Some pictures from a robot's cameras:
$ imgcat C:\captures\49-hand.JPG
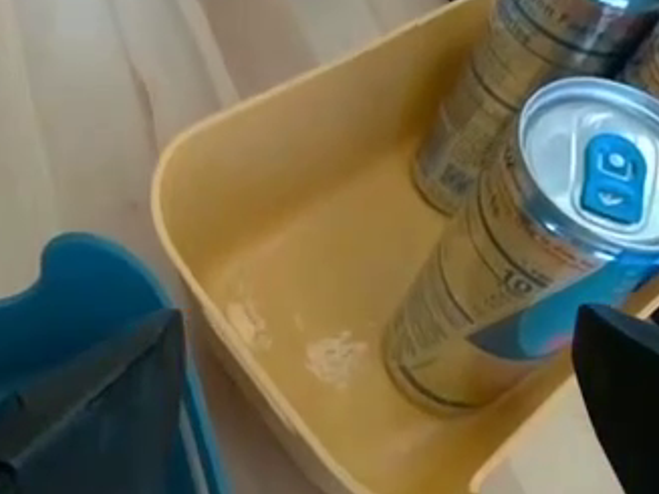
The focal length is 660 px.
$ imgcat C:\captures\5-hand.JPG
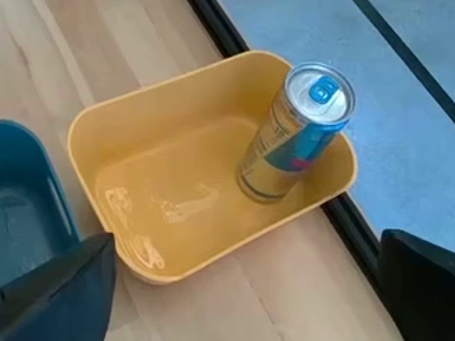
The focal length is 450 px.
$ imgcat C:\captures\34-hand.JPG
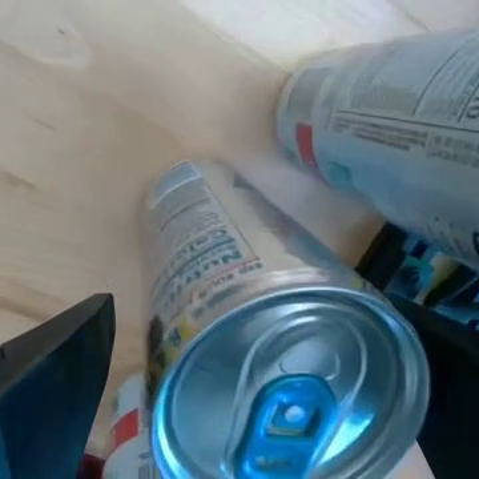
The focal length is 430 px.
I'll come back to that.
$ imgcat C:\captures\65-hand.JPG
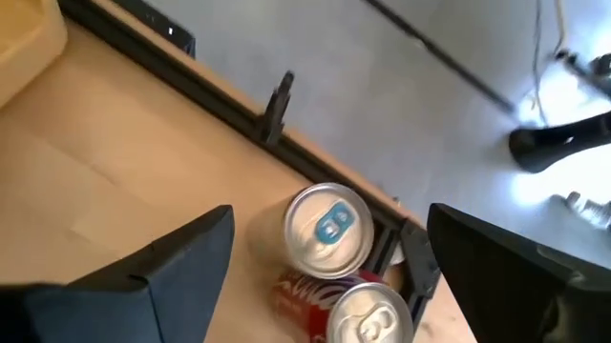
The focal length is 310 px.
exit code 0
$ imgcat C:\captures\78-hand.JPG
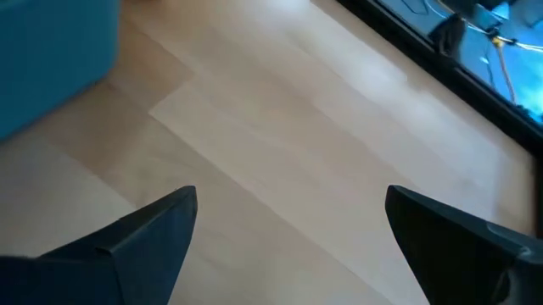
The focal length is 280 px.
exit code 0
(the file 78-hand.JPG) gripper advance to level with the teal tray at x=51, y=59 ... 3.1 centimeters.
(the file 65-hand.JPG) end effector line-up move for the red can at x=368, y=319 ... 2.6 centimeters right, then 8.8 centimeters down.
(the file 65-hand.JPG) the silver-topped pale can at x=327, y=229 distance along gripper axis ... 6.2 centimeters.
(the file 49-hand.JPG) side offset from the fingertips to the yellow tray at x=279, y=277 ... 2.8 centimeters left.
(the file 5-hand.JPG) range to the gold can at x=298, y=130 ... 31.5 centimeters.
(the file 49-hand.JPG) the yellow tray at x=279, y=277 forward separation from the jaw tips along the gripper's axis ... 15.8 centimeters.
